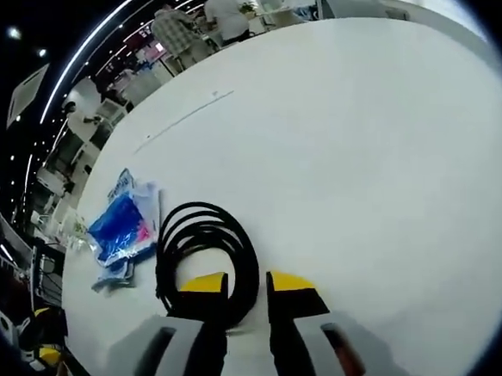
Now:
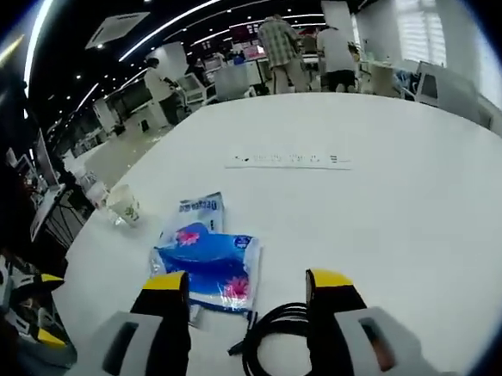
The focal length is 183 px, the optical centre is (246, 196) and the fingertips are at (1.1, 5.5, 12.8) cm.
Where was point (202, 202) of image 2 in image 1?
[119, 184]
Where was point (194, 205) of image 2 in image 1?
[115, 191]
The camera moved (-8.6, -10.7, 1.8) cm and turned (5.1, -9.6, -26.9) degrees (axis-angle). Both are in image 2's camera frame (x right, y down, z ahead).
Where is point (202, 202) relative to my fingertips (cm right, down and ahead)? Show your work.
Same point in image 1: (119, 184)
Lens distortion: too large to triangulate
Depth ≈ 32.1 cm
Right of the camera = (x - centre x) · depth / focal length = (202 - 246) · 32.1 / 183 = -7.7 cm
Down from the camera = (y - centre y) · depth / focal length = (202 - 196) · 32.1 / 183 = 1.1 cm
From the fingertips = (right, down, depth) - fingertips = (-7.7, 1.1, 32.1) - (1.1, 5.5, 12.8) = (-8.8, -4.4, 19.3) cm
Would closing now pinch that exact spot? no
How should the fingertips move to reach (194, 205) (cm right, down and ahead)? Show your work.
Same point in image 1: (115, 191)
Lens distortion: too large to triangulate
Depth ≈ 33.0 cm
Right of the camera ≈ -9.7 cm
Down from the camera ≈ 1.7 cm
From the fingertips = (right, down, depth) - fingertips = (-9.7, 1.7, 33.0) - (1.1, 5.5, 12.8) = (-10.8, -3.8, 20.2) cm
Would closing now pinch that exact spot? no
